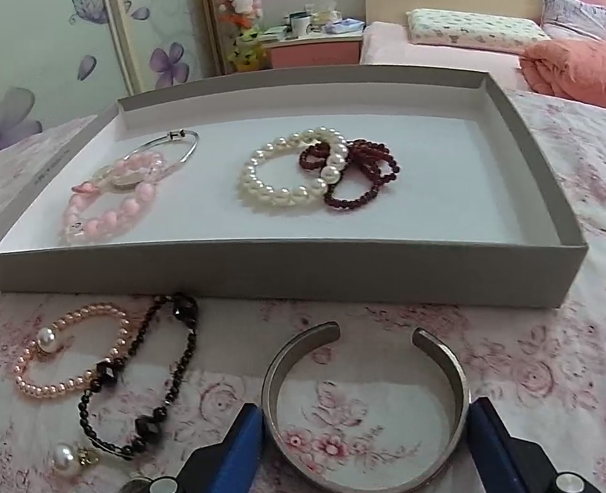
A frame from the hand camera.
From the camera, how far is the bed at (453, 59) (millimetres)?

about 1305 mm

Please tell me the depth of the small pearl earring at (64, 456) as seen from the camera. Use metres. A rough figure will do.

about 0.11 m

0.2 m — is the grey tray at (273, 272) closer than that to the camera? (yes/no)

yes

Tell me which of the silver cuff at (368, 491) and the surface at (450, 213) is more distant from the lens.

the surface at (450, 213)

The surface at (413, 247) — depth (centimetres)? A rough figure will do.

about 12 cm

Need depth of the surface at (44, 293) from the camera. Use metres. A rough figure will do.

about 0.19 m

